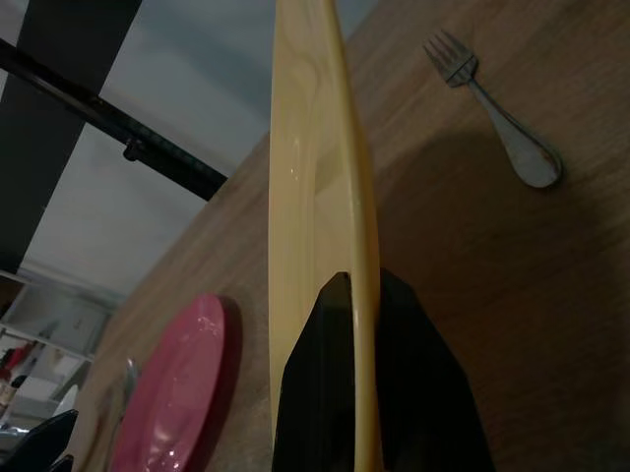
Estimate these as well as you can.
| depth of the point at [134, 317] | 0.680 m |
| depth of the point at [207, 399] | 0.288 m |
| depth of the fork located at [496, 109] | 0.197 m |
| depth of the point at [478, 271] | 0.162 m |
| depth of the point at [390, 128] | 0.276 m |
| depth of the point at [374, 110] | 0.311 m |
